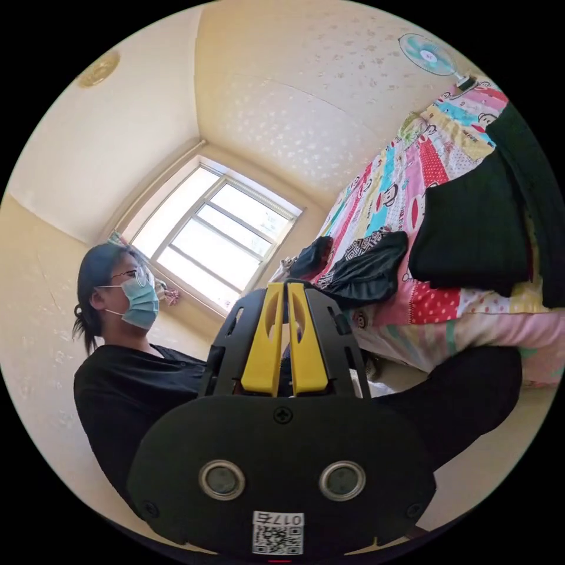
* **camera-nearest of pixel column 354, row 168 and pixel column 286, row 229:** pixel column 354, row 168
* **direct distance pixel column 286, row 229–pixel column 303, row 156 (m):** 0.97
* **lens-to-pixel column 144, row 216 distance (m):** 1.75
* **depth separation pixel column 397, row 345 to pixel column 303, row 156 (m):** 1.26
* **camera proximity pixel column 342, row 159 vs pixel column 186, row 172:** pixel column 342, row 159
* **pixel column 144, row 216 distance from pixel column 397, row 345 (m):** 2.94
